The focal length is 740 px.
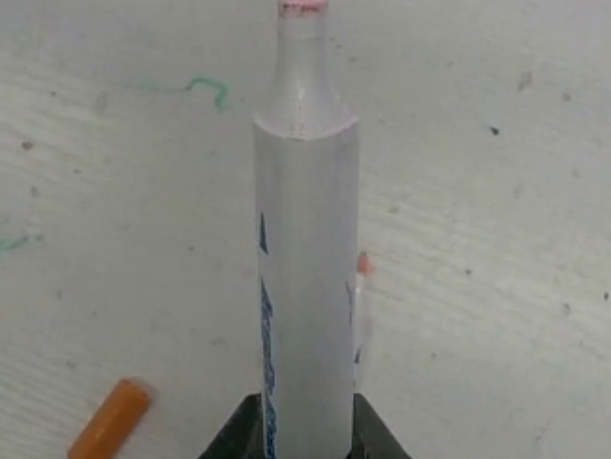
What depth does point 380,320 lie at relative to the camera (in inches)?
9.48

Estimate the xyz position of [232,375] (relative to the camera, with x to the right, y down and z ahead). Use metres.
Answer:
(-0.024, 0.048, 0.241)

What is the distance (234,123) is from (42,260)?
0.260 feet

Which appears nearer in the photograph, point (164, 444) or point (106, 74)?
point (164, 444)

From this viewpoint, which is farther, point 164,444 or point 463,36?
point 463,36

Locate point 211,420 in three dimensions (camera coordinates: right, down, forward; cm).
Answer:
(-3.1, 6.3, 23.8)

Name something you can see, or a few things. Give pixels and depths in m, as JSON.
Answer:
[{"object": "orange pen cap", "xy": [108, 424], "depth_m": 0.230}, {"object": "white pen", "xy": [309, 251], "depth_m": 0.103}]

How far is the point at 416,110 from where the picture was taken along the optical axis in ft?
0.836

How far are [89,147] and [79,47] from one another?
36 millimetres

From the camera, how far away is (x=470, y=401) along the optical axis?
23.7cm

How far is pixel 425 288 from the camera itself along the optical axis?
0.243m

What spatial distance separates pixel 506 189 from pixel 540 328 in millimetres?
48

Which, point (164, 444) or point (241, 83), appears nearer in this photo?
point (164, 444)

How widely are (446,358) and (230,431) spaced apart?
0.134 metres

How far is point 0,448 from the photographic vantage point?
238mm

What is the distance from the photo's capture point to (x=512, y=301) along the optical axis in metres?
0.242

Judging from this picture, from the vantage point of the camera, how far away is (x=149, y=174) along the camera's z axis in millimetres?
253

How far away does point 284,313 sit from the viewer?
0.105 metres
